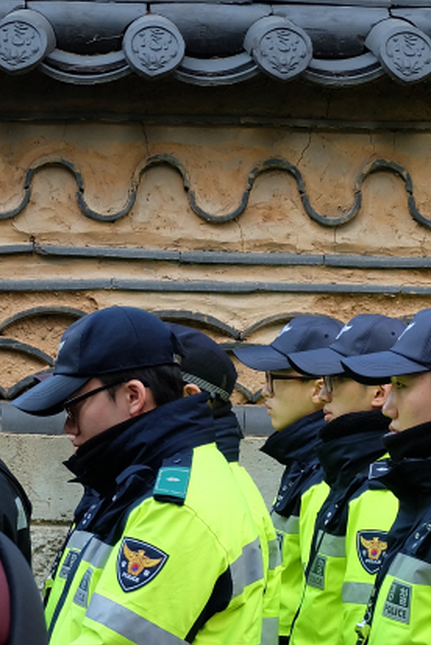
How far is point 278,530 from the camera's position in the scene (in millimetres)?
4762

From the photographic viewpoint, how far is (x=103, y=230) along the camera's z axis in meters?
5.10

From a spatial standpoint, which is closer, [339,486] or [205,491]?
[205,491]

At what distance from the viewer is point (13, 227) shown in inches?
200

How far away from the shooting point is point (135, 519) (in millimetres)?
3081

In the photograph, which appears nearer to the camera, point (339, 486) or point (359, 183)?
point (339, 486)

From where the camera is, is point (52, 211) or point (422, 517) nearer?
point (422, 517)

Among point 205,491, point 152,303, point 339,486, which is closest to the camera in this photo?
point 205,491

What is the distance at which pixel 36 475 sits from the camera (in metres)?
5.06

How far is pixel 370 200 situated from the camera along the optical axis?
17.0 ft

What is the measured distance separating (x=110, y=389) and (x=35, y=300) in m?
1.82

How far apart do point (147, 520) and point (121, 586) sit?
0.15m

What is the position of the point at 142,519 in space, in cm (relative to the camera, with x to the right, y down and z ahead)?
(-16, 43, 307)

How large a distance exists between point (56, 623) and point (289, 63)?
2258 millimetres

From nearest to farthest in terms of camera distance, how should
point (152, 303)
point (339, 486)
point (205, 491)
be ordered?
point (205, 491)
point (339, 486)
point (152, 303)

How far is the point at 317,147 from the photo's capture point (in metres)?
5.16

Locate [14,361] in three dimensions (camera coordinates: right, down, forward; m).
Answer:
(-0.71, 0.14, 5.04)

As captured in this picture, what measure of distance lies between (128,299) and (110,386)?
1.77 metres

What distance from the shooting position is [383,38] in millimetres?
4818

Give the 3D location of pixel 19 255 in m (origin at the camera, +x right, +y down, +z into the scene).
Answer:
(-0.70, -0.24, 5.06)

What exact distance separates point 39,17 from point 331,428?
173 centimetres

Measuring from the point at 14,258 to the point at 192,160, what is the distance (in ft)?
2.41

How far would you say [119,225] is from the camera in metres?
5.11
